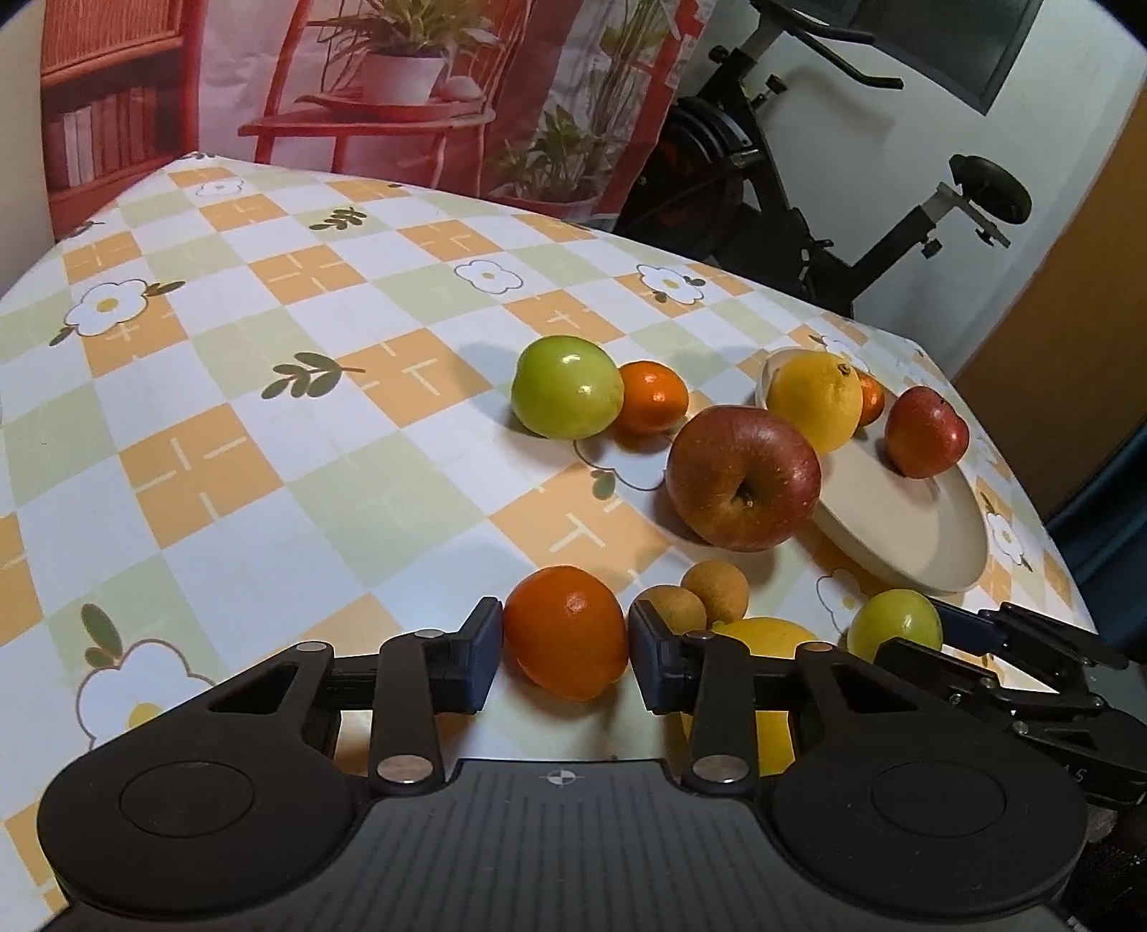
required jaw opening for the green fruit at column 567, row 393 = 4.6 cm
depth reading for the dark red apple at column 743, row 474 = 20.1 cm
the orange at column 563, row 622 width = 3.3 cm
